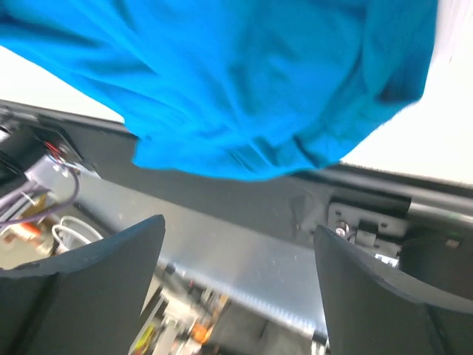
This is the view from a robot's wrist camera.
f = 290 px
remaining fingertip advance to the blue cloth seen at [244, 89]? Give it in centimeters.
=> 12.3 centimeters ahead.
